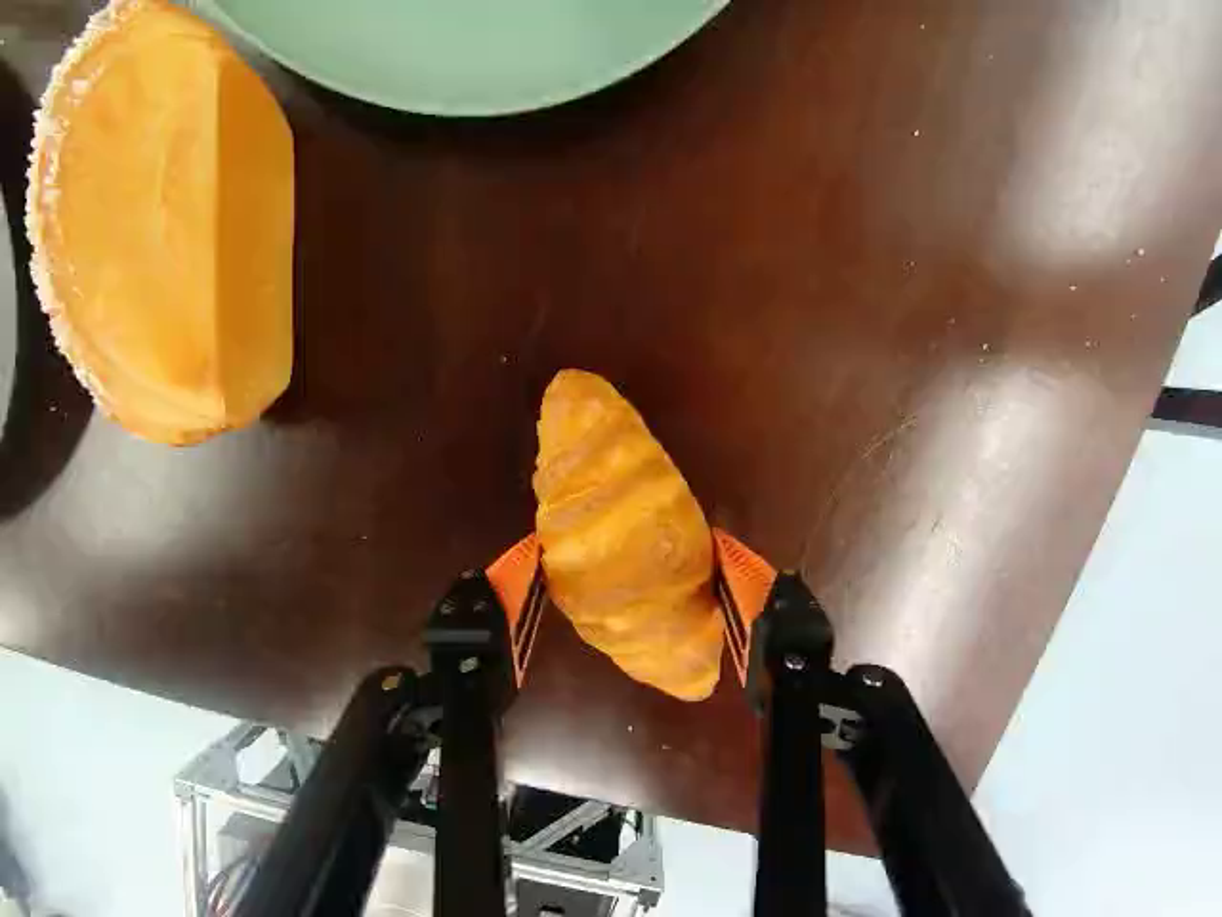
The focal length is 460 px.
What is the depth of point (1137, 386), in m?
0.18
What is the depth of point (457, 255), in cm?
18.0
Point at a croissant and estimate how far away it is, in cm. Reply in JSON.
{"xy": [629, 545], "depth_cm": 15.6}
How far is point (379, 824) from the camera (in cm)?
10.3
